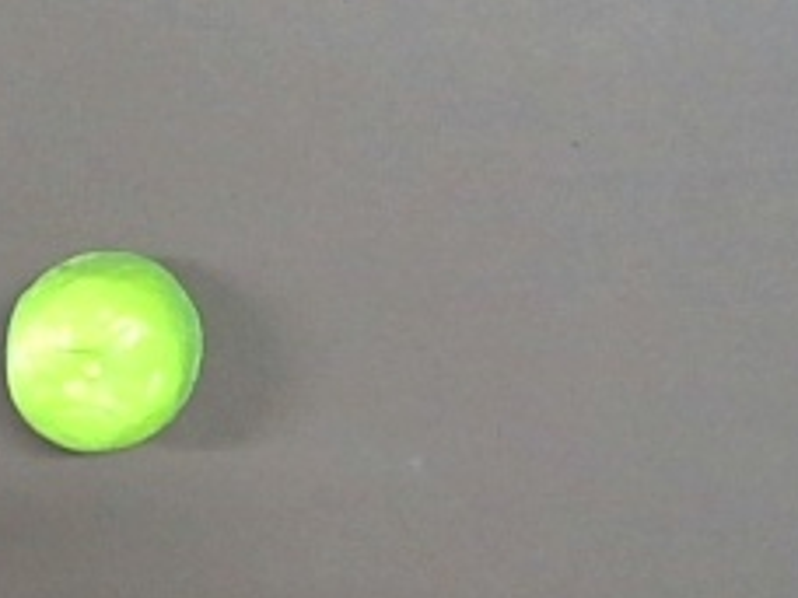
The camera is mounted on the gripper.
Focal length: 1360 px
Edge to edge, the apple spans 7.5 centimetres.
